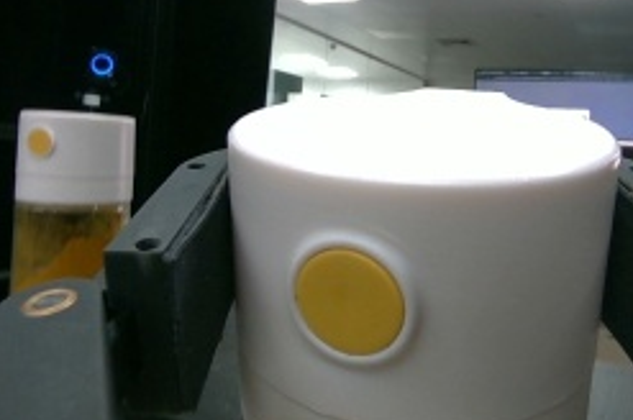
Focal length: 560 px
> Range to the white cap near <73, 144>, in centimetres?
Close to 25.1 cm.
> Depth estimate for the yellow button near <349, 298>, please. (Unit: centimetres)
It's about 7.0 cm away.
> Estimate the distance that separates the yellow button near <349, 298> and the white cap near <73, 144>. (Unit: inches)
About 8.8 in, straight-line.
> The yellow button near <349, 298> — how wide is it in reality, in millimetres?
It's about 14 mm across.
